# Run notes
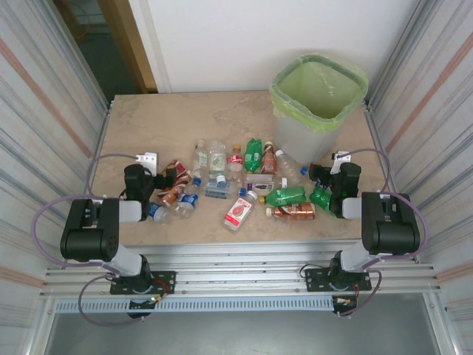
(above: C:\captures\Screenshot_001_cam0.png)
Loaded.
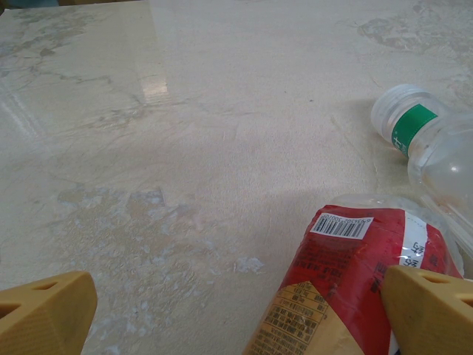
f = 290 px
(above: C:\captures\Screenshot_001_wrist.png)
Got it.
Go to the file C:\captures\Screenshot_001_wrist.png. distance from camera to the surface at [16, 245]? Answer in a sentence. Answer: Measured from the camera, the surface at [16, 245] is 6.9 inches away.
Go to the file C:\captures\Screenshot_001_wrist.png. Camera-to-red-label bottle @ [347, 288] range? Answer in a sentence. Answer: In camera coordinates, the red-label bottle @ [347, 288] has a depth of 3.7 inches.
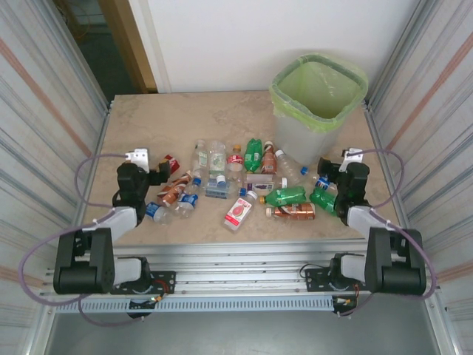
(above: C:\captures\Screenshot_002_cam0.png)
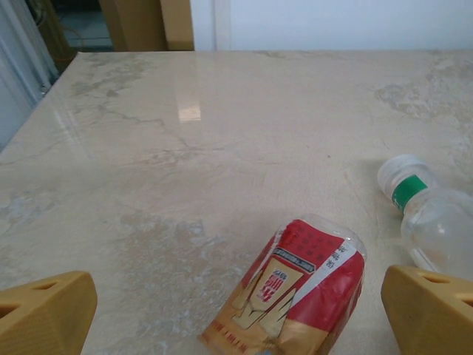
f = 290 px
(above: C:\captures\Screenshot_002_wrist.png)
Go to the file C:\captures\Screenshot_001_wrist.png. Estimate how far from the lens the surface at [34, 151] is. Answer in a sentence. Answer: The surface at [34, 151] sits 8.8 inches from the camera.
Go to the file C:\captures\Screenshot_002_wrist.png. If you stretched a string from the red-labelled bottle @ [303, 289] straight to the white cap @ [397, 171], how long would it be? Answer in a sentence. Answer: The real-world distance between the red-labelled bottle @ [303, 289] and the white cap @ [397, 171] is approximately 6.0 inches.
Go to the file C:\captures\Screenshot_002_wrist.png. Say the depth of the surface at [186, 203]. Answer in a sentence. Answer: The camera depth at the surface at [186, 203] is 10.4 inches.
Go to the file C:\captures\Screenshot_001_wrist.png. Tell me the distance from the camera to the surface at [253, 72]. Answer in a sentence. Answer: As far as I can tell, the surface at [253, 72] is 11.2 inches from the camera.
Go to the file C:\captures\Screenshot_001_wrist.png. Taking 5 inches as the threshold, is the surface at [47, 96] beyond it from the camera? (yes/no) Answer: yes
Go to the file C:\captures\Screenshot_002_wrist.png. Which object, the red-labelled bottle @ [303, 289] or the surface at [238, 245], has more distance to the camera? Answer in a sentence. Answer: Between the red-labelled bottle @ [303, 289] and the surface at [238, 245], the more distant from the lens is the surface at [238, 245].
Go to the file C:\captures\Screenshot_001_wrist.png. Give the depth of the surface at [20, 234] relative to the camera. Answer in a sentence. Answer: The surface at [20, 234] lies at roughly 7.0 inches from the camera.
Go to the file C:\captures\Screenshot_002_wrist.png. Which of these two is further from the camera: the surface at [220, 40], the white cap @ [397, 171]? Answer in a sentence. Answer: For the surface at [220, 40] versus the white cap @ [397, 171], the deeper object is the surface at [220, 40].
